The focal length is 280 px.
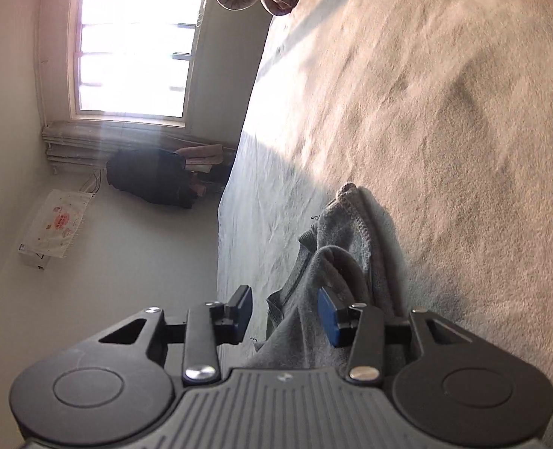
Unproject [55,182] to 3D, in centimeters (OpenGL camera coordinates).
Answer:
(-239.3, 45.7, -229.8)

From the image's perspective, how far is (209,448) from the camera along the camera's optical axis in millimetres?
36

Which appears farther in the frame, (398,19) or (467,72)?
(398,19)

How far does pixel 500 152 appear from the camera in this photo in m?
0.096

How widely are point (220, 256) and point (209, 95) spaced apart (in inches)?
59.74

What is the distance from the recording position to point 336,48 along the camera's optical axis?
300mm

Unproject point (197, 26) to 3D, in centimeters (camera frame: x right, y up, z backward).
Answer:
(-66.1, 163.4, -182.6)

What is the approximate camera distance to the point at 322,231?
9.11 inches

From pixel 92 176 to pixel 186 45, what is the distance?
1655 mm

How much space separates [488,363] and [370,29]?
0.286 m

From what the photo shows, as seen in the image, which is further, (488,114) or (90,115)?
(90,115)

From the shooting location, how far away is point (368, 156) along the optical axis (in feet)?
0.714

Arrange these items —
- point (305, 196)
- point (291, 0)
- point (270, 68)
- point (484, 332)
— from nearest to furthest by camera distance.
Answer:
point (484, 332)
point (305, 196)
point (291, 0)
point (270, 68)

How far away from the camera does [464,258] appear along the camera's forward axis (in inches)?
4.53

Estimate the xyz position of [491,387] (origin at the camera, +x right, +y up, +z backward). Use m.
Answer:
(0.049, -0.038, -0.041)

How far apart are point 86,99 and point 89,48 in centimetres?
56.9

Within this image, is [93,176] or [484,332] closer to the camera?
[484,332]

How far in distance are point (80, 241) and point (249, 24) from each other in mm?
2302

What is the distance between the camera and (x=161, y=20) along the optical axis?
1.808 meters

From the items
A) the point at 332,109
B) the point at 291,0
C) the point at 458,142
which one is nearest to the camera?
the point at 458,142

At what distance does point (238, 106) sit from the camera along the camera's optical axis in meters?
2.367

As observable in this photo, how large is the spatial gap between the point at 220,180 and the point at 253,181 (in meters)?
2.041

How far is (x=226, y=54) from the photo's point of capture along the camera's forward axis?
201.5 centimetres
